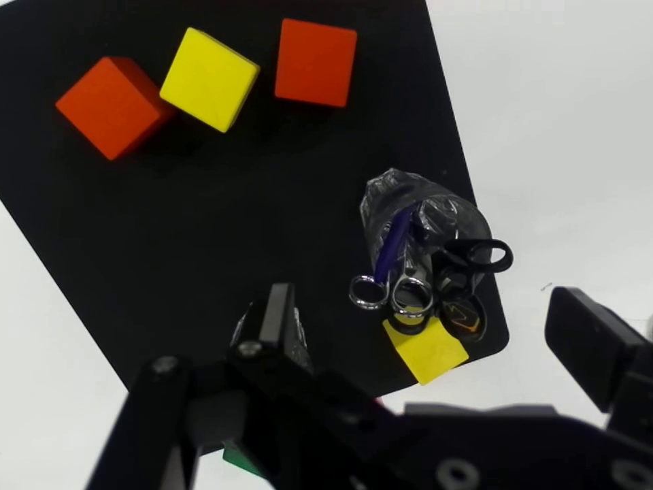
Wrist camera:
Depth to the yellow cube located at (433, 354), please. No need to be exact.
I'd estimate 0.41 metres.
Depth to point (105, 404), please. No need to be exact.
I'd estimate 0.46 metres.
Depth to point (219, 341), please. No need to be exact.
I'd estimate 0.44 metres.
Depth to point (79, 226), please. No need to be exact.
I'd estimate 0.39 metres.
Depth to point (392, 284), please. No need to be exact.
I'd estimate 0.30 metres.
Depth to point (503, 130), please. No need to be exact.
I'd estimate 0.39 metres.
